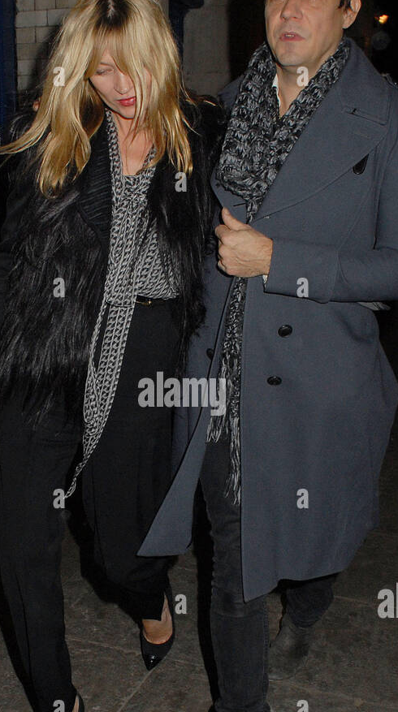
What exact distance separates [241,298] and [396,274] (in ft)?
1.42

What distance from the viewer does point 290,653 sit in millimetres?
3329

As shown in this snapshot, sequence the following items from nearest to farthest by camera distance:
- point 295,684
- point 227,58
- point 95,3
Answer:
point 95,3
point 295,684
point 227,58

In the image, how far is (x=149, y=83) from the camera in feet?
8.16

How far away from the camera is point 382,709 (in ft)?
10.1

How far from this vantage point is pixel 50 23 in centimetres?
626

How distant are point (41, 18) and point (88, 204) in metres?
4.28

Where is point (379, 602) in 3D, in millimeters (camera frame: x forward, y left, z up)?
(3898, -788, -1075)

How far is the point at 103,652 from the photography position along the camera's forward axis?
3.43 metres

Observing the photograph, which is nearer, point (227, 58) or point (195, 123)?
point (195, 123)

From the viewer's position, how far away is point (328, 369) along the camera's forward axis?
8.22 feet

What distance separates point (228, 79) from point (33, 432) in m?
7.42

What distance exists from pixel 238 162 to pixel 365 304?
531 millimetres

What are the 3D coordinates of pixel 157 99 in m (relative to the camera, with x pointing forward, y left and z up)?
(2.50, 0.11, 0.69)

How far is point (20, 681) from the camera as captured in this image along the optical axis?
10.5ft

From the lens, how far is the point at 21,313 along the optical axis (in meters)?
2.57

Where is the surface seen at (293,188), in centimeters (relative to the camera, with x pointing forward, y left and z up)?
(244, -25, 44)

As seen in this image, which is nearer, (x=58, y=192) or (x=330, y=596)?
(x=58, y=192)

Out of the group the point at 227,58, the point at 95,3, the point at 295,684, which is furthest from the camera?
the point at 227,58

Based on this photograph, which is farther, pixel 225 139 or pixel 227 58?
pixel 227 58

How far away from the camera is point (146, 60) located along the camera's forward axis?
2456mm

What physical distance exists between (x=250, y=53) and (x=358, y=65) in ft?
23.8

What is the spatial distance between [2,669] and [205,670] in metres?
0.76
